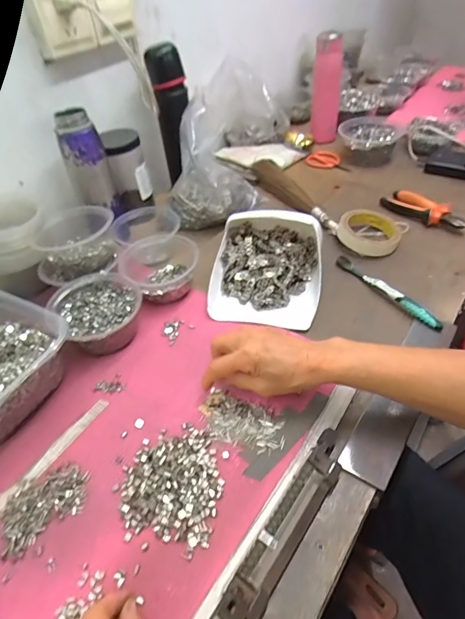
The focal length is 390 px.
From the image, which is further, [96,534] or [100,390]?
[100,390]

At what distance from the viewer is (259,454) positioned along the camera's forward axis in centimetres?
39.5

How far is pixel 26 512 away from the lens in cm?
36.7

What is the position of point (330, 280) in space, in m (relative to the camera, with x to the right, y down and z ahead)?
(0.145, -0.043, 0.573)

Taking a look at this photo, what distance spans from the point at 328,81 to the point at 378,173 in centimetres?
27.3

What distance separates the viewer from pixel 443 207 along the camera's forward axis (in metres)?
0.657

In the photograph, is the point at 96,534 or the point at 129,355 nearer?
the point at 96,534

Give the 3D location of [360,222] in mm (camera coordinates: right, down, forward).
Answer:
(220, -150, 667)

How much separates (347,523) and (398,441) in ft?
0.323

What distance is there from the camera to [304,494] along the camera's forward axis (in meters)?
0.356

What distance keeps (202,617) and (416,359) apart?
28.4 cm

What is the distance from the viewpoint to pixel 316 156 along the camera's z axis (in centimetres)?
88.2

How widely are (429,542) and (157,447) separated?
0.337 metres

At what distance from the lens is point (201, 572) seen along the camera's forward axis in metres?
0.327

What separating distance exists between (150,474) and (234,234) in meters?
0.361

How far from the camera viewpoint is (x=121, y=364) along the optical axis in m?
0.494

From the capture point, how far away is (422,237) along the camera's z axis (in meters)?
0.650

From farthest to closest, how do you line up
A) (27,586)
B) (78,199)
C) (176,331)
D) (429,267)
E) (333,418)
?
(78,199), (429,267), (176,331), (333,418), (27,586)

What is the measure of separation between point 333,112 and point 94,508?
0.977 metres

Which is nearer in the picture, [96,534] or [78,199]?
[96,534]

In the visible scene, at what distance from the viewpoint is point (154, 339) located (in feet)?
1.700

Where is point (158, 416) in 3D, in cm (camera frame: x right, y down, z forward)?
(-8.4, 12.0, 43.5)

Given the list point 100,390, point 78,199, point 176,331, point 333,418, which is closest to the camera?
point 333,418
